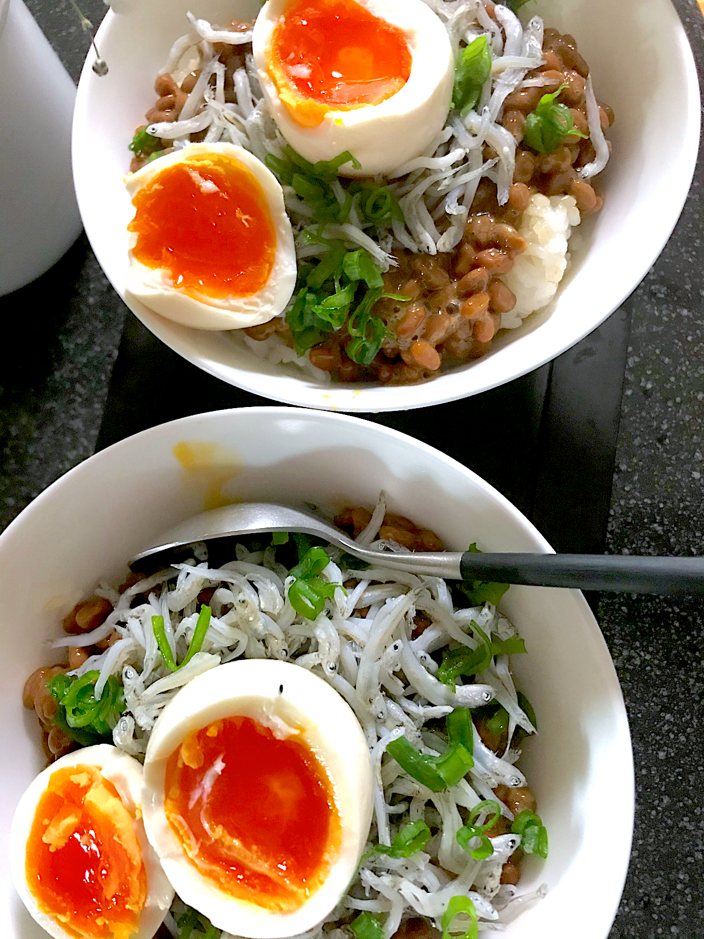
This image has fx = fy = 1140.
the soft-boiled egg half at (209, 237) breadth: 0.043 m
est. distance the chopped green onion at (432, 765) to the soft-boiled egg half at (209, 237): 0.145 m
